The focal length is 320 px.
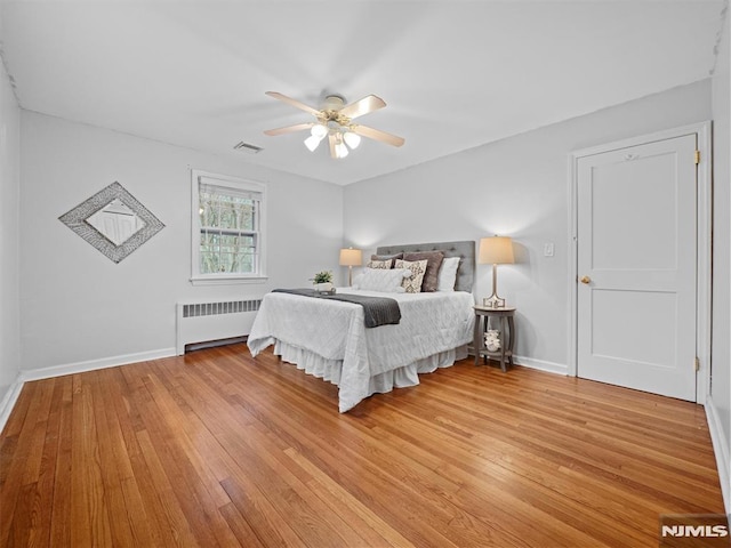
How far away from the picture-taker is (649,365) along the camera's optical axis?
2631 millimetres

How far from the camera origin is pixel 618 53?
2125 millimetres

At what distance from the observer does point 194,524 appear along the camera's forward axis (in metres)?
1.28

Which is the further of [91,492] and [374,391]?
[374,391]

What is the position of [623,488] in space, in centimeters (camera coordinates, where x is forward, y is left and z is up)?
(149, -120, -100)

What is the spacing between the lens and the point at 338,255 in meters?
5.61

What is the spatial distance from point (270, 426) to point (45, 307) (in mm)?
2704

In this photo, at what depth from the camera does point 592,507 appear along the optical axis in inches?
53.9

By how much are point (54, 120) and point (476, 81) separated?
3909mm

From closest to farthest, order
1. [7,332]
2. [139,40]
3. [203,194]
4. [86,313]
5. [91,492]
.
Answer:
[91,492], [139,40], [7,332], [86,313], [203,194]

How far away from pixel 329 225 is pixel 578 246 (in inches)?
143

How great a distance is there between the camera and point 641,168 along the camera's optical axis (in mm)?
2672

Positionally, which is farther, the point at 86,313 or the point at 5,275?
the point at 86,313

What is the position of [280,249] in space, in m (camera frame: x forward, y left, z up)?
(4.82, 1.28, 0.37)

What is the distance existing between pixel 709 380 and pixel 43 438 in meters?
4.48

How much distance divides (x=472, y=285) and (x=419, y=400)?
1.74m

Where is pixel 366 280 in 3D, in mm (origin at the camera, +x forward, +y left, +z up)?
(3951, -7, -78)

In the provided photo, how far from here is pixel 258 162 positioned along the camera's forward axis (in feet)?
14.6

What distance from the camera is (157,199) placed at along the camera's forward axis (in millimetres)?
3713

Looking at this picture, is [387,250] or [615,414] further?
[387,250]

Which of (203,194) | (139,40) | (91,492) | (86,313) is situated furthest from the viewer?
(203,194)

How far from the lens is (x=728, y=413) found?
156 centimetres

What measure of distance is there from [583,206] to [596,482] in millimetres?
2382
